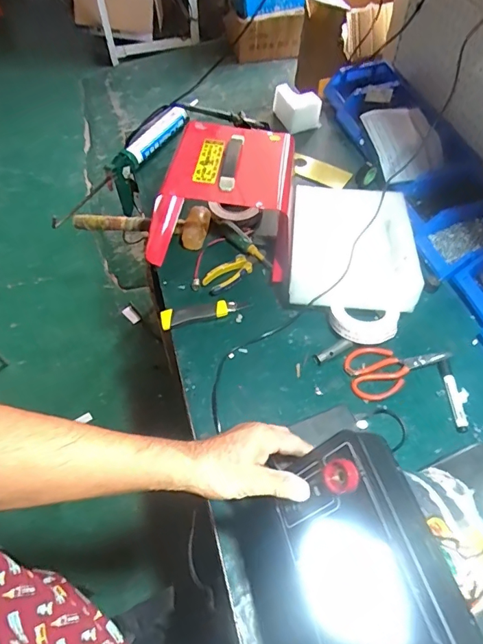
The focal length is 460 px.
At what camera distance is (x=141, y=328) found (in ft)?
5.53

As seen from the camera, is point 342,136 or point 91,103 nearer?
point 342,136

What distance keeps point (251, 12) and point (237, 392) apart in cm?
239.1

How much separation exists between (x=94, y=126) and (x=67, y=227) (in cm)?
85.8

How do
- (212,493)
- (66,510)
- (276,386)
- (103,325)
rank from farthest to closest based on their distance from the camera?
(103,325) > (66,510) > (276,386) > (212,493)

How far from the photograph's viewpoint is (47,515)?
1.30 m

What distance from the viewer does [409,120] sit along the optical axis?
1.11 meters

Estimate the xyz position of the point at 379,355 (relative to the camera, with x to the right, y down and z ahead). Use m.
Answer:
(0.244, 0.059, 0.821)

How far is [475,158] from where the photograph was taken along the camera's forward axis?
1014mm

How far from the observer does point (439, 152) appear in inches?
41.95

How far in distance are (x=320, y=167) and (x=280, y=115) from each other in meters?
0.26

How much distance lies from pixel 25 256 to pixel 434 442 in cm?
168.8

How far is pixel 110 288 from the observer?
1822mm

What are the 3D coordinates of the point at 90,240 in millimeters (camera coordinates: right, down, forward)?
(-628, -339, 1926)

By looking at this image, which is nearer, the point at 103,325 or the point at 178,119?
the point at 178,119

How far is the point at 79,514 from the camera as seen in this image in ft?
4.36

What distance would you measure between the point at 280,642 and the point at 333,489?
0.29 meters

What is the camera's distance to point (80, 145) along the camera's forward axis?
7.269ft

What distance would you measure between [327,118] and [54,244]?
122.3cm

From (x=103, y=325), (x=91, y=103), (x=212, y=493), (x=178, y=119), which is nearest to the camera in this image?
(x=212, y=493)

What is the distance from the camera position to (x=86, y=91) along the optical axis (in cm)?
247.3

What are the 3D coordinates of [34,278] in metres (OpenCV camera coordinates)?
(-0.821, -0.173, 1.833)

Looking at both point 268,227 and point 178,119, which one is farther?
point 178,119
